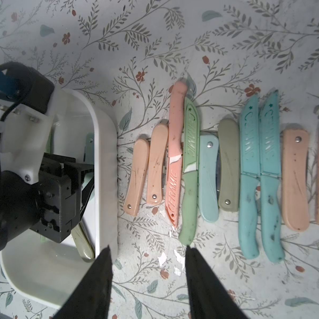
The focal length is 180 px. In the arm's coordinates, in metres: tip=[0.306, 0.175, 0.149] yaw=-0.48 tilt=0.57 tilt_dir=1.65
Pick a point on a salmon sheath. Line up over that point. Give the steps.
Salmon sheath: at (173, 193)
Where the gripper would land: (186, 202)
Offset right in the image ≈ -0.016 m
Offset up in the image ≈ 0.010 m
Image right, in the arm's axes = (cos(yaw), sin(yaw)) = (cos(-0.48), sin(-0.48)) = (0.887, -0.462)
Image up, in the arm's axes = (-sin(yaw), cos(yaw)) = (0.462, 0.887)
Move = offset right × image right + offset up × image up = -0.016 × (0.887, -0.462) + 0.010 × (0.462, 0.887) = (-0.010, 0.016) m
Target = tip + move = (0.306, 0.175) + (-0.010, 0.016) = (0.296, 0.191) m
Distance to move = √((-0.010)² + 0.016²) = 0.019 m
Already lined up (within 0.02 m)? 0.019 < 0.02, so yes
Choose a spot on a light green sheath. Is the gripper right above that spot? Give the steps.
Light green sheath: at (191, 138)
Where the gripper would land: (186, 202)
Offset right in the image ≈ 0.006 m
Offset up in the image ≈ 0.074 m
Image right, in the arm's axes = (cos(yaw), sin(yaw)) = (cos(-0.48), sin(-0.48)) = (0.887, -0.462)
Image up, in the arm's axes = (-sin(yaw), cos(yaw)) = (0.462, 0.887)
Move = offset right × image right + offset up × image up = 0.006 × (0.887, -0.462) + 0.074 × (0.462, 0.887) = (0.040, 0.063) m
Target = tip + move = (0.306, 0.175) + (0.040, 0.063) = (0.346, 0.238) m
Distance to move = √(0.040² + 0.063²) = 0.075 m
Lined up (within 0.02 m)? 0.075 ≥ 0.02, so no
